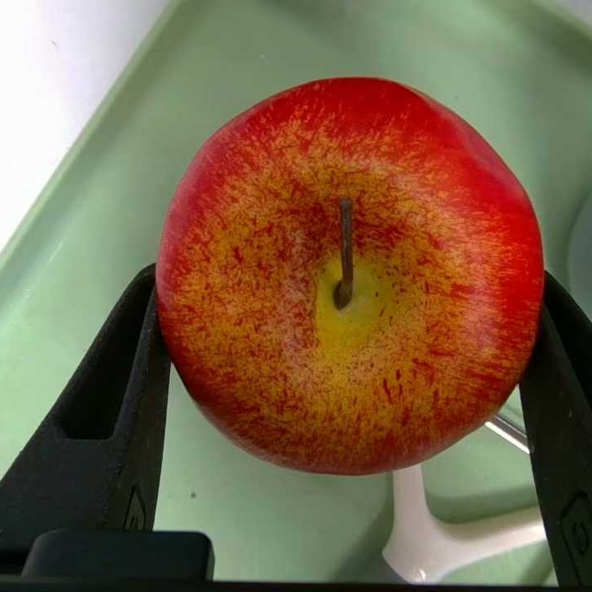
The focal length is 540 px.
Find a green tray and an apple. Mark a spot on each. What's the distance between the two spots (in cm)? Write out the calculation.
Green tray: at (561, 101), depth ≈ 15.9 cm
Apple: at (346, 385), depth ≈ 8.8 cm
Difference across the image ≈ 10.3 cm
Depth difference = 15.9 - 8.8 = 7.1 cm
Straight-line distance = √(difference across the image² + depth difference²) = √(10.3² + 7.1²) = 12.5 cm
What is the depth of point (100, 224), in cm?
16.5
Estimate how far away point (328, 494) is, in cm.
16.4
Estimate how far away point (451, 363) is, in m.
0.088
